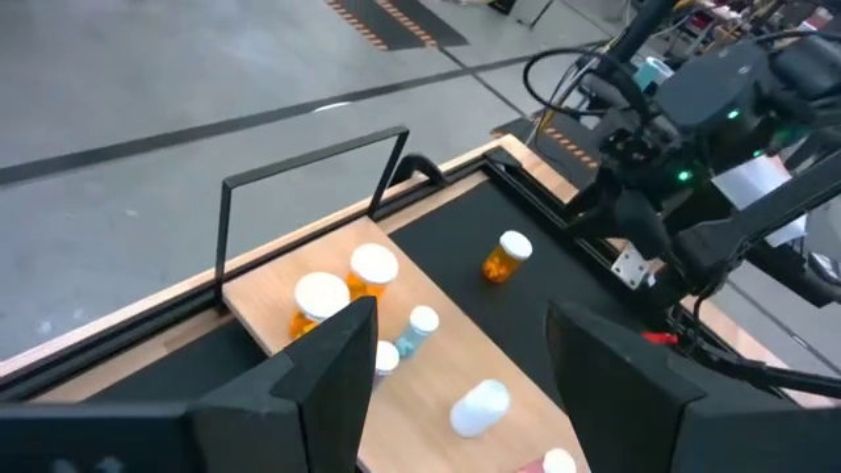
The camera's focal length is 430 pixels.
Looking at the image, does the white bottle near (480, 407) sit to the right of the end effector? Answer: yes
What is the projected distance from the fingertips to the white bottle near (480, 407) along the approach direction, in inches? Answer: 7.6 inches
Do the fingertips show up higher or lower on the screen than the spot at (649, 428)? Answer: higher
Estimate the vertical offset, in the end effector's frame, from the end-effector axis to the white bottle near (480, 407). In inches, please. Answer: 7.9 inches down
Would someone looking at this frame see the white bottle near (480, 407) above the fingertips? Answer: no
